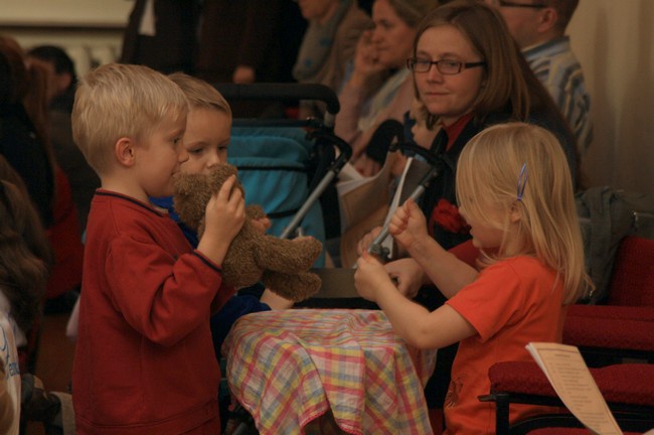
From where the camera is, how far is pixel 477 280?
445cm

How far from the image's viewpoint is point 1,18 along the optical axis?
1452 cm

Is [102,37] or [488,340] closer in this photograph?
[488,340]

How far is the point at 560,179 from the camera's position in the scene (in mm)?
4602

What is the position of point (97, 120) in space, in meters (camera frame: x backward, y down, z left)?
(-4.30, -0.20, 0.47)

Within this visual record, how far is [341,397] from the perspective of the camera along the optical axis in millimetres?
4184

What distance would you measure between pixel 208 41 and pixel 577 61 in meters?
4.17

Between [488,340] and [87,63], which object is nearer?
[488,340]

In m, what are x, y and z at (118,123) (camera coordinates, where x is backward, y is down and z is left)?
(-4.28, -0.19, 0.43)

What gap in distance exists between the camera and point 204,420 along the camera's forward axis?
14.4ft

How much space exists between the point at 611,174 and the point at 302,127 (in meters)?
1.97

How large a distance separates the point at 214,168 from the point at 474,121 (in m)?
1.70

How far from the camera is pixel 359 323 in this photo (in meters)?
4.81

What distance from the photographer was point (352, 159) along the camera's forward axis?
897 centimetres

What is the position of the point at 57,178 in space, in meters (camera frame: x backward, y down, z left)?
(-10.32, -0.19, 1.33)

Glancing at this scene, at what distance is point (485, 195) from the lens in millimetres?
4605

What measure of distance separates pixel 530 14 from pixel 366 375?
399 cm

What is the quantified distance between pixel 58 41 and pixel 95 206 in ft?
35.7

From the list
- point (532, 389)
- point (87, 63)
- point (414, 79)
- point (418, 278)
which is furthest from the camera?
point (87, 63)

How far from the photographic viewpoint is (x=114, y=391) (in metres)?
4.22

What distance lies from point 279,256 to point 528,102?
1.73 metres

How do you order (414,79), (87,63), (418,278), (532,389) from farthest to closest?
1. (87,63)
2. (414,79)
3. (418,278)
4. (532,389)
